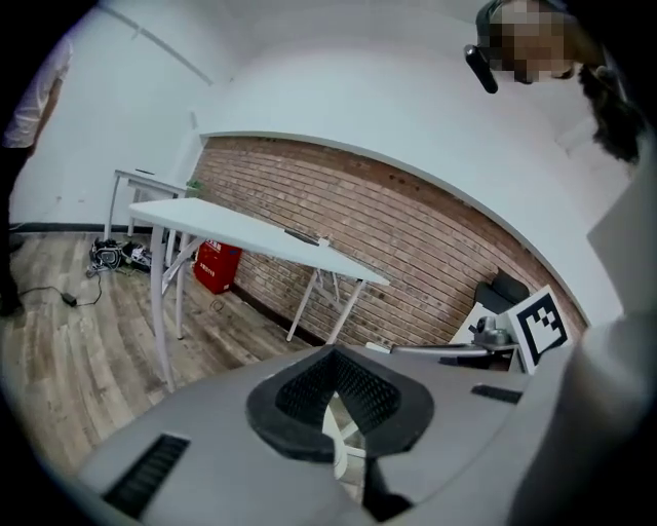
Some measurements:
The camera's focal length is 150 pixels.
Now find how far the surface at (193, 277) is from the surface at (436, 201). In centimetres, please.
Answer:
209.1
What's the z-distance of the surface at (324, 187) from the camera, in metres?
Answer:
1.055
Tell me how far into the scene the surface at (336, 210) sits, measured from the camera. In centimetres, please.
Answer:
104.4
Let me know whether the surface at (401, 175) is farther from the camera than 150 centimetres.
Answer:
No
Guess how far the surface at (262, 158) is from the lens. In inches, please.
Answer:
46.4
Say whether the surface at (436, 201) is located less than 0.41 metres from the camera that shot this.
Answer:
No
